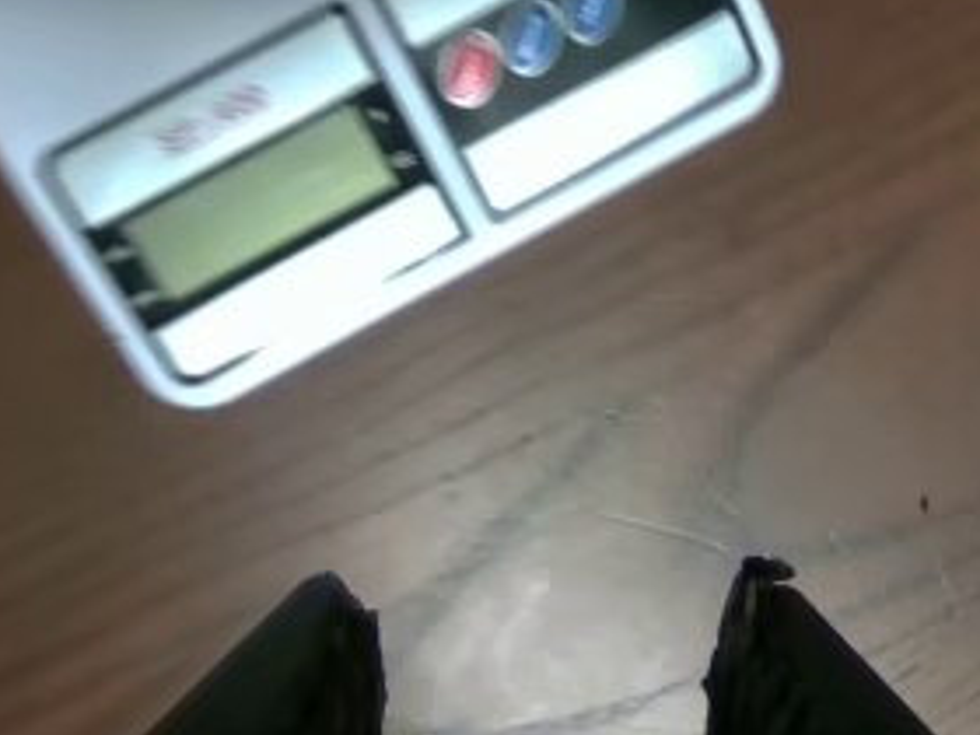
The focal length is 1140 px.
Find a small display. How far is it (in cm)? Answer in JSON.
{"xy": [313, 176], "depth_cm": 23.0}
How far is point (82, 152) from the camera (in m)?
0.220
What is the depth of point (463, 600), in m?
0.264
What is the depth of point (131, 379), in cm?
24.7
